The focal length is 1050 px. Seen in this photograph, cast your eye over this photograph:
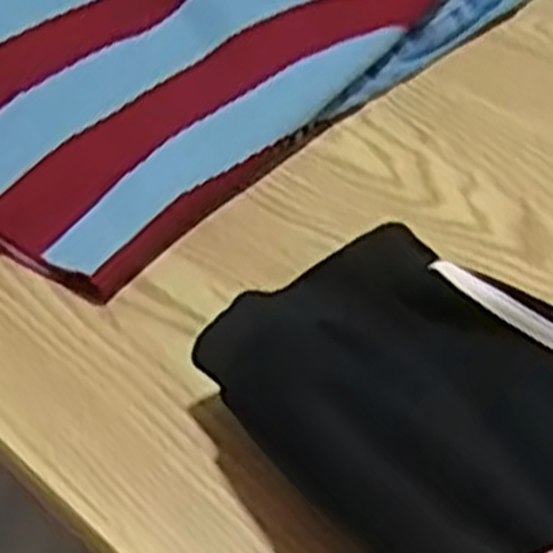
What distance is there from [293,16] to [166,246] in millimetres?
186

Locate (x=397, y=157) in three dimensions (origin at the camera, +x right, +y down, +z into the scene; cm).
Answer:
(6.9, -6.8, 60.7)

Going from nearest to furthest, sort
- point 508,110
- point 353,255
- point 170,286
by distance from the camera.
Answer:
point 353,255
point 170,286
point 508,110

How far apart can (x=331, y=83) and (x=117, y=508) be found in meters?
0.31

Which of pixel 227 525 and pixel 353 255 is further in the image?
pixel 353 255

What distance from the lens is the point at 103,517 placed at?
0.42m

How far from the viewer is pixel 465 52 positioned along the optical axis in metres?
0.69

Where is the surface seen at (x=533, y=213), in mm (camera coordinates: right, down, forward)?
(135, -33, 563)

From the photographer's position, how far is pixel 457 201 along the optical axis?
0.57m

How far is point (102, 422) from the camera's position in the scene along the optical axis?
0.46 metres

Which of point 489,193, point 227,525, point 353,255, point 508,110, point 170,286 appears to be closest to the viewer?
point 227,525

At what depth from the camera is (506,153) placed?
1.974ft

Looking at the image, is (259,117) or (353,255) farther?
(259,117)

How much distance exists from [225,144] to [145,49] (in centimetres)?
8.9

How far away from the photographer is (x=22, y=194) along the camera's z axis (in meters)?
0.55

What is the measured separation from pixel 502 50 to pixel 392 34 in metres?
0.08

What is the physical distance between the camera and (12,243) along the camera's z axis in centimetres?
54.2

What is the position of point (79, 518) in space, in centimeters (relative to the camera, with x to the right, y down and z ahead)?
(-7.9, 9.6, 41.4)

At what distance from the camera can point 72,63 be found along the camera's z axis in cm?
60.8

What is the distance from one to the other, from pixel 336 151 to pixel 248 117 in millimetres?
56

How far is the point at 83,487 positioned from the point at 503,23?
1.498ft

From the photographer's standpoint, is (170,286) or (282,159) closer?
(170,286)

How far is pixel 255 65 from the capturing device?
621 millimetres
